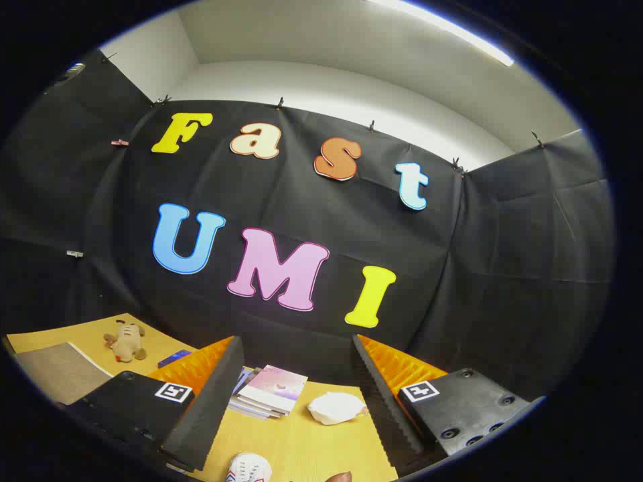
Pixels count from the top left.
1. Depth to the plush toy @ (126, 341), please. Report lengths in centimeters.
43.4
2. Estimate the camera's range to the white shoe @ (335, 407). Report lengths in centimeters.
43.6
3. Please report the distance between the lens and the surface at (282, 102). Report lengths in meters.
1.004
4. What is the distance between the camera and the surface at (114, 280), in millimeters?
744
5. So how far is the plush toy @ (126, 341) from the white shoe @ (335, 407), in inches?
28.0
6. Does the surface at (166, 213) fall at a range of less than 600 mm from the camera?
no
